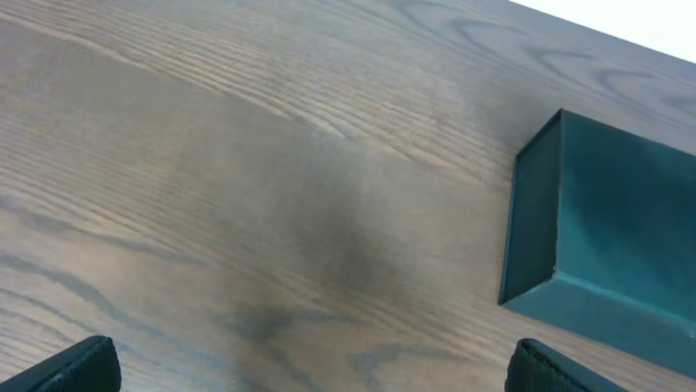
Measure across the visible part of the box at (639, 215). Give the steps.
True size: about 18.9 cm
Edge pixels: (595, 339), (664, 146)
Size in the image = sqrt((664 - 595)^2 + (339 - 146)^2) = 205 px
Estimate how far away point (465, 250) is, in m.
0.404
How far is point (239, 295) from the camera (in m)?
0.352
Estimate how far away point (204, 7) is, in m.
0.510
